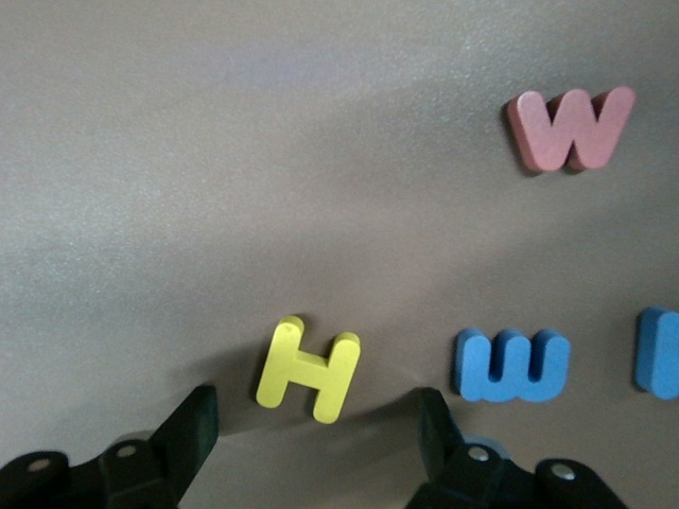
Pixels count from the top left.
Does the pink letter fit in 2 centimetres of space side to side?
No.

